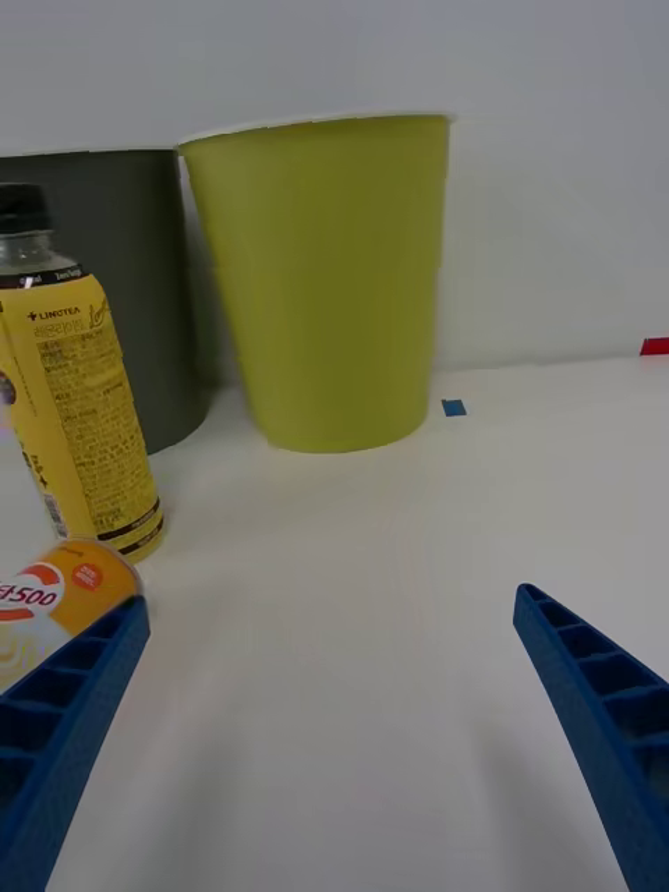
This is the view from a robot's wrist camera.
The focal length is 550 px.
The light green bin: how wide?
0.163 meters
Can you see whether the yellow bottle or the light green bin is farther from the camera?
the light green bin
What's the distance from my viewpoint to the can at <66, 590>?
0.233 meters
